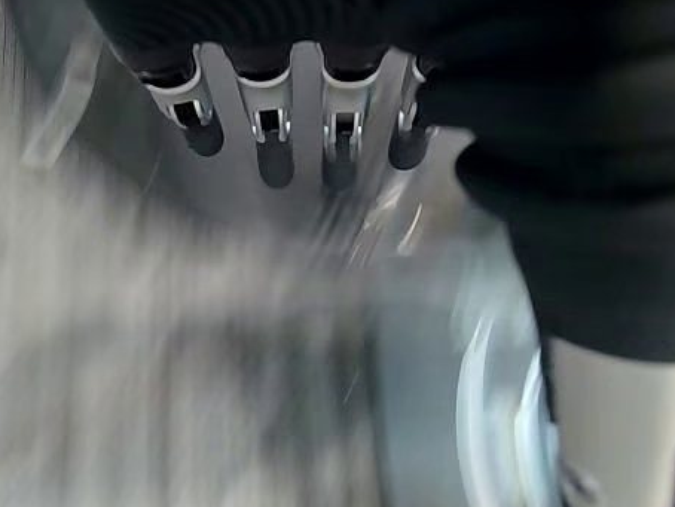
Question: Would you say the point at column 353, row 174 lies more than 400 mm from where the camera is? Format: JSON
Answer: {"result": false}

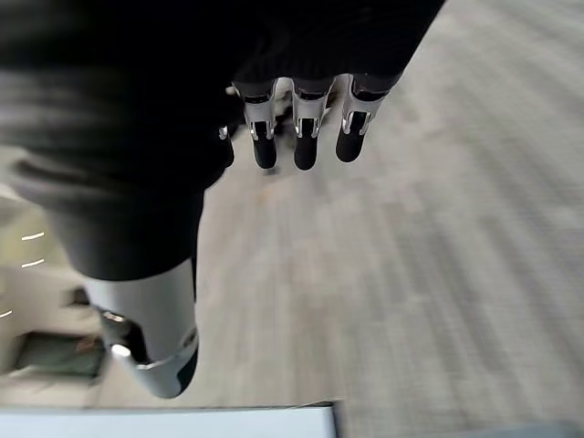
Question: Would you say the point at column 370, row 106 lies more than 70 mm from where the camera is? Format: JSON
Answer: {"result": true}

